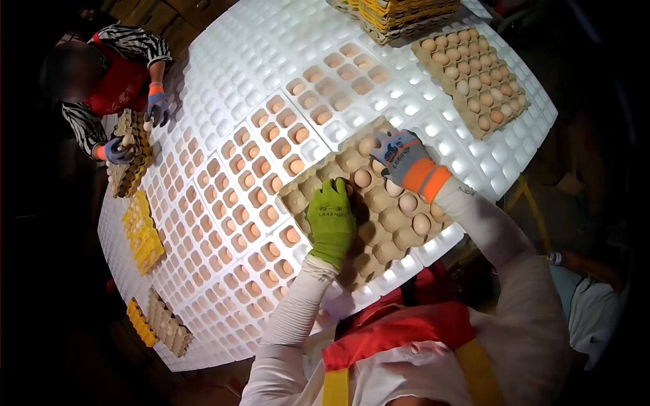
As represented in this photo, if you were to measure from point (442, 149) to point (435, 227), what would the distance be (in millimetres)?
220

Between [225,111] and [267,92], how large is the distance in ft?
0.487

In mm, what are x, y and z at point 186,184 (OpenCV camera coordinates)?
(-460, -41, 568)

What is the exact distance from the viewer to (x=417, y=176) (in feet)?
0.996

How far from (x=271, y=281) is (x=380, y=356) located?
41.5 centimetres

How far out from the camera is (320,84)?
0.480 metres

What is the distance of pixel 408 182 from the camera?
0.315 meters

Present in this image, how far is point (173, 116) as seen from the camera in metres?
0.590

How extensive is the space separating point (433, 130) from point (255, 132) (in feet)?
1.544

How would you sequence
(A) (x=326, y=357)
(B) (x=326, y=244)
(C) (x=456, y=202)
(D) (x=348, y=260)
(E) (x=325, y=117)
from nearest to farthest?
(A) (x=326, y=357) < (C) (x=456, y=202) < (B) (x=326, y=244) < (D) (x=348, y=260) < (E) (x=325, y=117)

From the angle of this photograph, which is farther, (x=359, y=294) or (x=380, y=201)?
(x=359, y=294)

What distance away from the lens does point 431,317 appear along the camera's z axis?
0.239m

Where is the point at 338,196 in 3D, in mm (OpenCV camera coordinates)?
(20, 0, 349)

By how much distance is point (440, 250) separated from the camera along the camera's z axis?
0.431 m

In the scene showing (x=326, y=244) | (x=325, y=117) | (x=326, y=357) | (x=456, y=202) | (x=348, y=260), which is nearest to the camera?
(x=326, y=357)

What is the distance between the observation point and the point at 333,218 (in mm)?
342

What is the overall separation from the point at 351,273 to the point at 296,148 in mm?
319

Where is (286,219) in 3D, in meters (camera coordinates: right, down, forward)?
(-0.095, 0.055, 0.498)

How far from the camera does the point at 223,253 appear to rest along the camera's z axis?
58.3 centimetres

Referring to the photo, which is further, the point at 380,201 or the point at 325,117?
the point at 325,117

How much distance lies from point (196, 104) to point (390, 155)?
2.153 feet

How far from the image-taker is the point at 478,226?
26.0 centimetres

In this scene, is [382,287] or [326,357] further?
[382,287]
